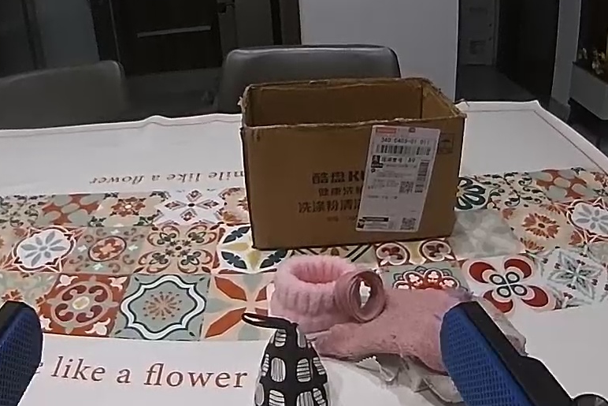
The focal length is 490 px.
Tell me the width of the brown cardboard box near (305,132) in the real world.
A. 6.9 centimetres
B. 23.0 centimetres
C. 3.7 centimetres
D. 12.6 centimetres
B

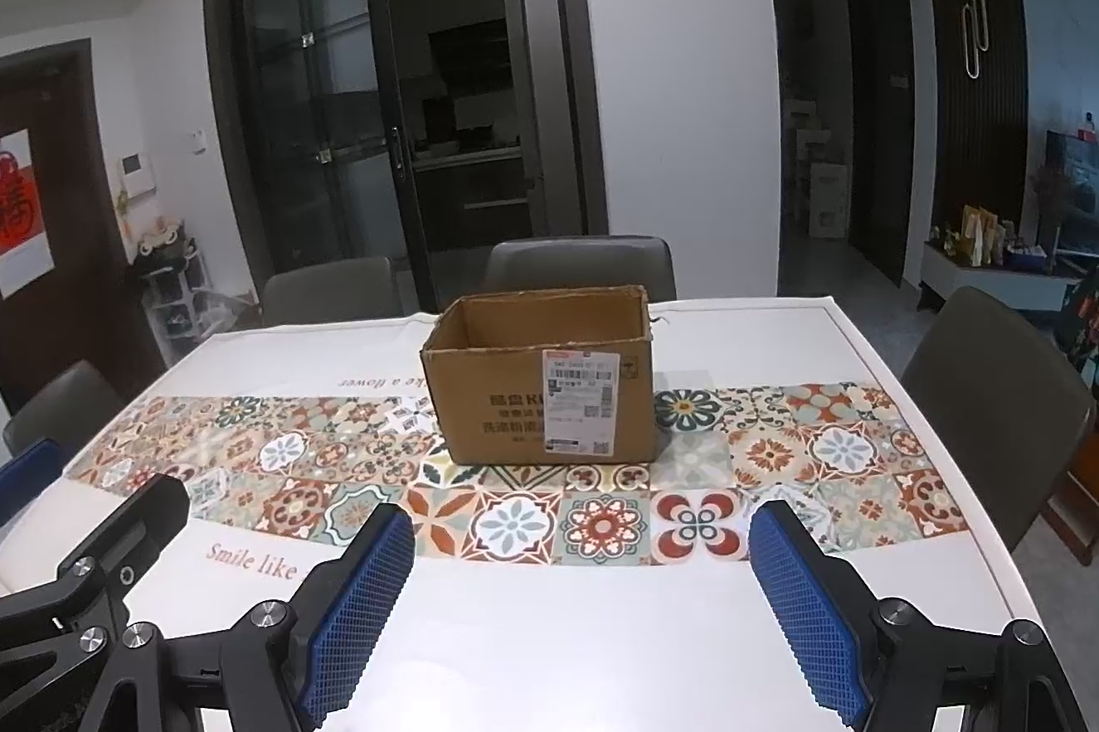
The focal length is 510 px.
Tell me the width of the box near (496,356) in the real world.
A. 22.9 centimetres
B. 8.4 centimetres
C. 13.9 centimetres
A

